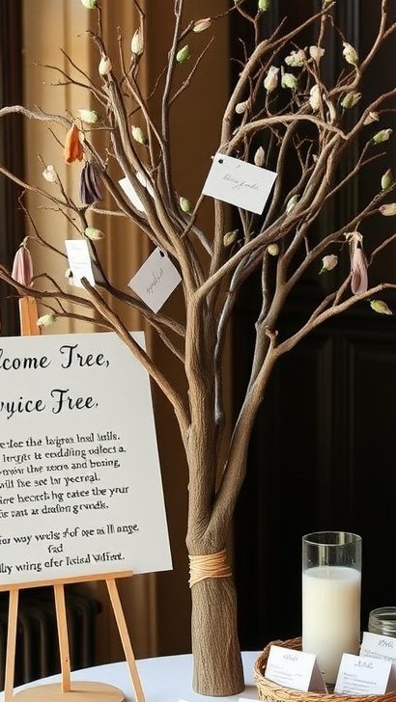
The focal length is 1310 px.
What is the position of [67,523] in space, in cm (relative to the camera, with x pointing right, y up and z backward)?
(-19, -26, -194)

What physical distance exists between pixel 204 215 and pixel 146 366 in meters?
1.39

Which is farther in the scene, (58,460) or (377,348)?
(377,348)

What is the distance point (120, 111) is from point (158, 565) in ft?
2.23

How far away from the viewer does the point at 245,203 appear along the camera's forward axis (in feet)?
6.07

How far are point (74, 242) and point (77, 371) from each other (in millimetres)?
211

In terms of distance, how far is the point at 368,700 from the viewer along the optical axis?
1674 mm

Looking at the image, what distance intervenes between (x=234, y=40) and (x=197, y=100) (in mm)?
209

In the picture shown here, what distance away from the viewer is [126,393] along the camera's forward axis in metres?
2.00

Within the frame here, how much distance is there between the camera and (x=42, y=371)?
1950mm

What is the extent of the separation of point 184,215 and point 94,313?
3.09ft

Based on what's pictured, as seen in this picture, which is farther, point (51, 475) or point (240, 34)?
point (240, 34)

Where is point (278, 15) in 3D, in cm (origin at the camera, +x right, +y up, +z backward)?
(19, 80, -314)

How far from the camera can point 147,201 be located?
189cm

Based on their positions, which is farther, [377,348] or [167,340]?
[377,348]

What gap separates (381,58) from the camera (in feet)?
9.63

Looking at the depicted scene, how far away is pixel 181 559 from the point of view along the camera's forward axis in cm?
319

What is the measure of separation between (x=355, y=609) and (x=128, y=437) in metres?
0.44

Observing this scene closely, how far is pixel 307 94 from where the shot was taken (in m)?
2.14

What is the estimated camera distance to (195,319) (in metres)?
1.91

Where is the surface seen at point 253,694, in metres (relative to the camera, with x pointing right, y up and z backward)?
(0.08, -0.51, -1.92)
